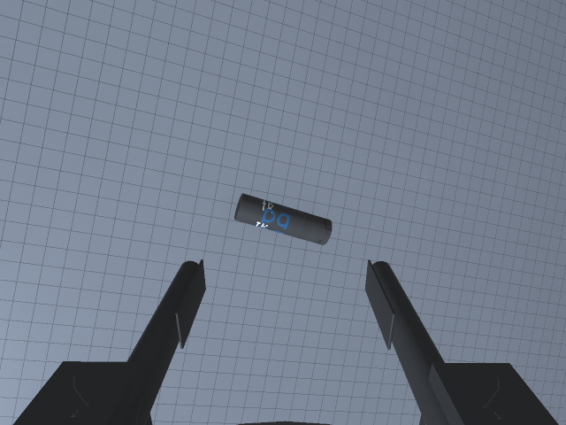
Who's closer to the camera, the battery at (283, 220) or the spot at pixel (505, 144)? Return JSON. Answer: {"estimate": "battery at (283, 220)"}
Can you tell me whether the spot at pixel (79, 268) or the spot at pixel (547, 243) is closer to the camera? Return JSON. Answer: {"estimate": "spot at pixel (79, 268)"}
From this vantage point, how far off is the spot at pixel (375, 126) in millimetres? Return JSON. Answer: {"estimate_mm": 193}
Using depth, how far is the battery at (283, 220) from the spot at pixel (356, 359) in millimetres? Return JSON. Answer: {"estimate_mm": 98}
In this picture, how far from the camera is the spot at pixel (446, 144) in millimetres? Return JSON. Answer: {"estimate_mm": 205}
